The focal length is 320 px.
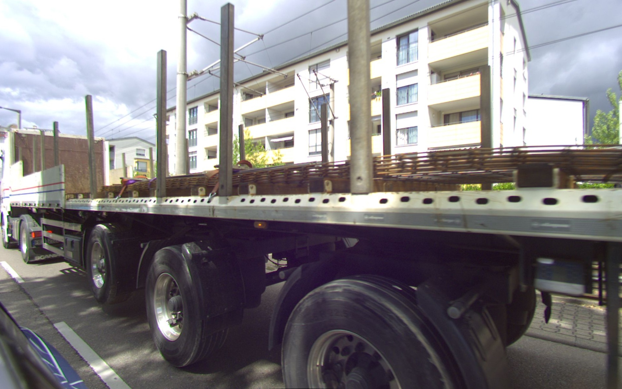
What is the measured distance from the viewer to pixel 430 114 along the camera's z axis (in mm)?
1206

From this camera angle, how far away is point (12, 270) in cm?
728

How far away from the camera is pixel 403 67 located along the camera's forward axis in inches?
50.7

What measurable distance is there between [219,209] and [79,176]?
32.4ft

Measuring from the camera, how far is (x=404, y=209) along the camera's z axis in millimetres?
1513

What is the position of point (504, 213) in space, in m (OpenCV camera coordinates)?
(0.67, 0.07, 1.10)

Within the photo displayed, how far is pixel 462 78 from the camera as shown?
3.99 ft

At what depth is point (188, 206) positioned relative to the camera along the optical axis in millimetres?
2313

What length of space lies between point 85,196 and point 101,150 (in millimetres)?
6675

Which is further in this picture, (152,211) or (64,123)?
(64,123)

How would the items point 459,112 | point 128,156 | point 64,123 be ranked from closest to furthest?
1. point 459,112
2. point 64,123
3. point 128,156

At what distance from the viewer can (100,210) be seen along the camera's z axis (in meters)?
3.93

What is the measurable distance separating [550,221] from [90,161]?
12022 mm

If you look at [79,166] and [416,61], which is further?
[79,166]

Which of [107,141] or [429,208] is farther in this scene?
[107,141]

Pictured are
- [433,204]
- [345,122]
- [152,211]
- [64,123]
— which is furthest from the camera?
[64,123]

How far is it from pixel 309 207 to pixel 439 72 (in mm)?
940

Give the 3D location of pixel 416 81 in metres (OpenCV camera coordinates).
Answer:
(0.44, -0.43, 1.28)

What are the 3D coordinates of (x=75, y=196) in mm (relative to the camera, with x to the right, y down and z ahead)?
(-3418, 51, 4793)

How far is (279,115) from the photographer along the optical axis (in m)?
2.03

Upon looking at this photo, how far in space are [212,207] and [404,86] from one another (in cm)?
167

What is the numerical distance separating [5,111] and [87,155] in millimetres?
28451

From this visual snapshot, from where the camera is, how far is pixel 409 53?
1236 millimetres
